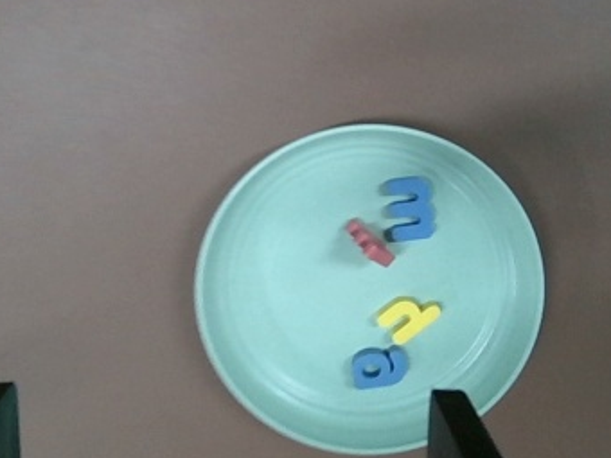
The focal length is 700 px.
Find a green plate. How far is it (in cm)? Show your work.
Location: (290, 297)
Edges: (215, 370), (520, 205)
Apparent span = sqrt((520 - 215)^2 + (370 - 205)^2) = 347 px
True span: about 20.1 cm
Depth = focal length * true span / apparent span = 700 * 20.1 / 347 = 40.5 cm
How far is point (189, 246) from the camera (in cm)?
42.8
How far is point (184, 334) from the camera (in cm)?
43.8
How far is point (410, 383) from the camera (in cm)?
43.0
